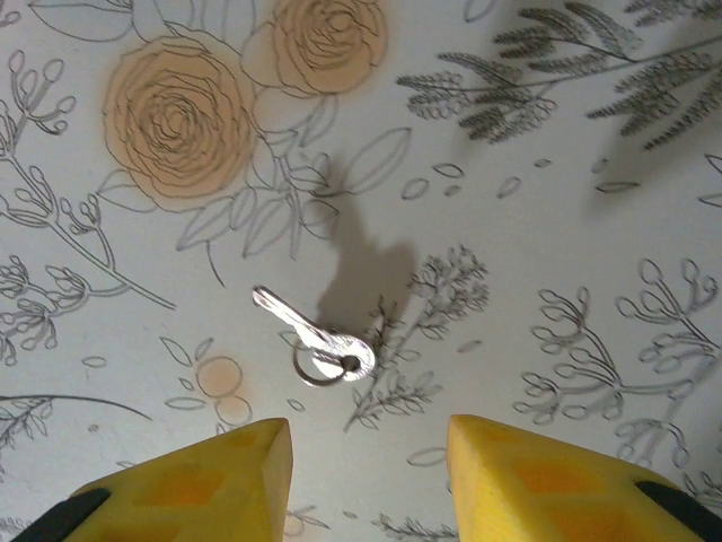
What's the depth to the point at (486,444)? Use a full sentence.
The distance from the camera to the point at (486,444) is 7.6 cm.
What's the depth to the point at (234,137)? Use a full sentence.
The z-distance from the camera to the point at (234,137) is 10.6 cm.
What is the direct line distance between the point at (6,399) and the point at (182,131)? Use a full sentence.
Measured in 3D, the distance from the point at (6,399) to the point at (182,131) is 9.3 cm.
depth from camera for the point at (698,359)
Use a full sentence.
The point at (698,359) sits 10.3 cm from the camera.
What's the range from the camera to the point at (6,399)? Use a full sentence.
The camera is separated from the point at (6,399) by 12.4 cm.
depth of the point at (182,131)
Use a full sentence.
The point at (182,131) lies at roughly 10.7 cm from the camera.
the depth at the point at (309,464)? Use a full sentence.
The z-distance from the camera to the point at (309,464) is 11.7 cm.
